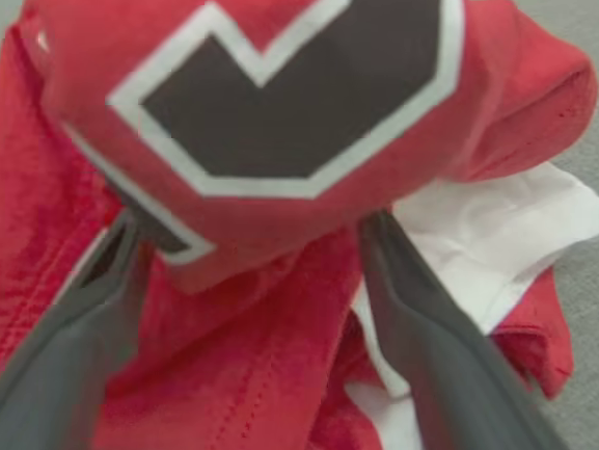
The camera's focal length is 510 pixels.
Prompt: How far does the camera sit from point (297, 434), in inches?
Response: 4.3

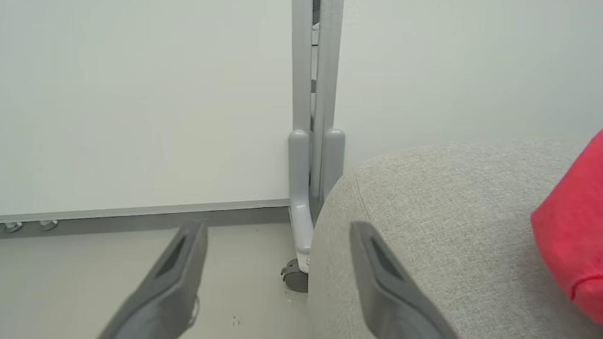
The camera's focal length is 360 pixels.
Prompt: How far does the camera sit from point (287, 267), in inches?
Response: 25.7

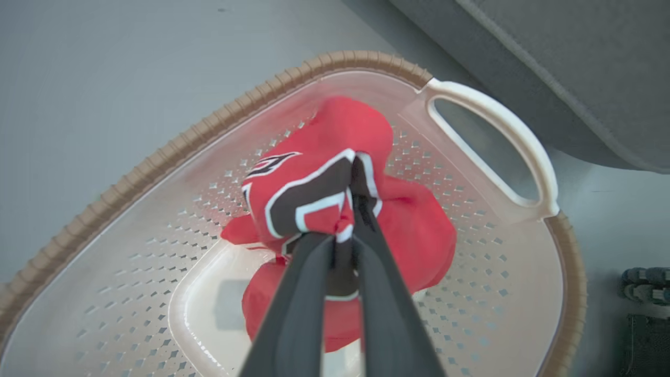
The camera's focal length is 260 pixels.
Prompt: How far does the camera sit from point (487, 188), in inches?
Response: 7.4

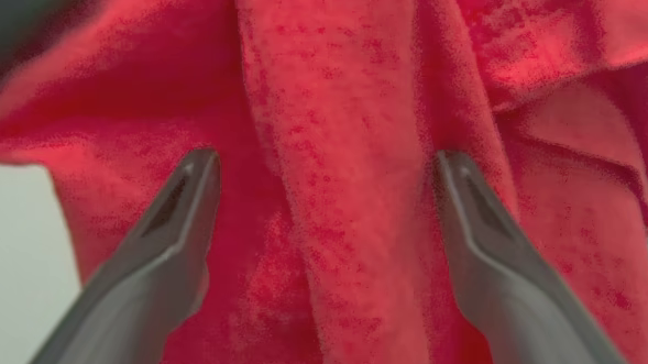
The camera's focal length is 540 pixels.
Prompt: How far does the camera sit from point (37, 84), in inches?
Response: 3.5

